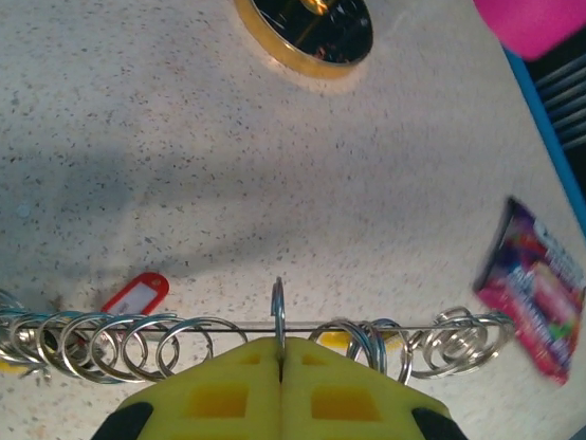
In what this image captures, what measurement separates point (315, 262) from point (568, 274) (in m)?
0.310

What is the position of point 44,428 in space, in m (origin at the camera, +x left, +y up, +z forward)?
(0.127, -0.107, 0.206)

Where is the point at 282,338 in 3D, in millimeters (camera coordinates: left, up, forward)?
(2, -25, 87)

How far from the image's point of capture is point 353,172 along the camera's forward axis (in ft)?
1.246

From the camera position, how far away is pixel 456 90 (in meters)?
0.521

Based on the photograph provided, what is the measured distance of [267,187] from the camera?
324 millimetres

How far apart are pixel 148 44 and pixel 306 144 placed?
0.150 m

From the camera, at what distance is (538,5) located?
277mm

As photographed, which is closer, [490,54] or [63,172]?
[63,172]

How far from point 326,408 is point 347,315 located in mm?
260

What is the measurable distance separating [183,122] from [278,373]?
0.262 metres

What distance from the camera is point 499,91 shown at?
58.1cm

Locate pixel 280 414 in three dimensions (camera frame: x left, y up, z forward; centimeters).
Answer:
(0.2, -2.9, 6.3)

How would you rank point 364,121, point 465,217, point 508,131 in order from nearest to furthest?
point 364,121 < point 465,217 < point 508,131

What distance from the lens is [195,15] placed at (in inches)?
13.38

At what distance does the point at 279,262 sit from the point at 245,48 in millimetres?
193

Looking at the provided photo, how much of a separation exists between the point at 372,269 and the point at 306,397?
296 millimetres

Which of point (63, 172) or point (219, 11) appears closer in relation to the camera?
point (63, 172)

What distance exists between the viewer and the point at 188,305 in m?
0.264

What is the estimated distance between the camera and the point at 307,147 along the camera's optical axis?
1.179 ft

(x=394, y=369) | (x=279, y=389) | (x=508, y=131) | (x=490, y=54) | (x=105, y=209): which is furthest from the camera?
(x=490, y=54)

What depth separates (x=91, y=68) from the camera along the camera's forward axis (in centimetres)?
27.7

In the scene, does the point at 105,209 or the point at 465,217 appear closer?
the point at 105,209
